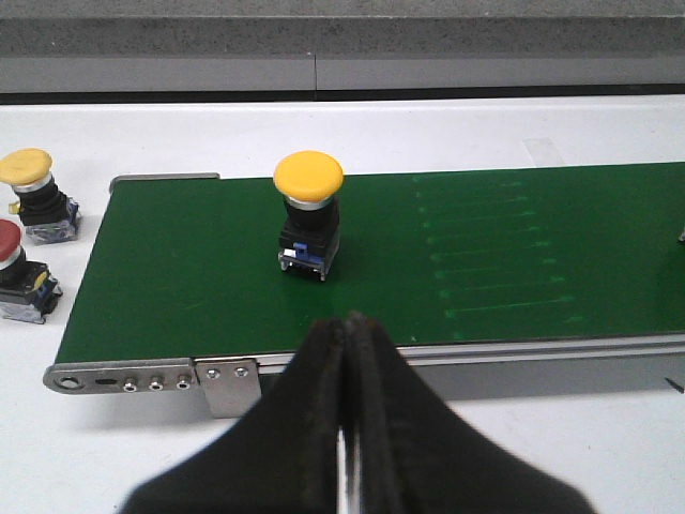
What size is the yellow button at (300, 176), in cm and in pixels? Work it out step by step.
Actual size: about 3.8 cm
Edge pixels: (274, 176), (343, 176)
Size in the image = 343 - 274 = 69 px
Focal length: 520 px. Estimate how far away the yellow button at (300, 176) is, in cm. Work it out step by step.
Depth = focal length * actual size / size in the image = 520 * 3.8 / 69 = 28.6 cm
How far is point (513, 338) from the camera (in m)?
0.30
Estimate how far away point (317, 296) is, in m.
0.32
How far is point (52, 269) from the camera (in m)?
0.42
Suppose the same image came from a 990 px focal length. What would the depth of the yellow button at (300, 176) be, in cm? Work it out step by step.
Depth = focal length * actual size / size in the image = 990 * 3.8 / 69 = 54.5 cm
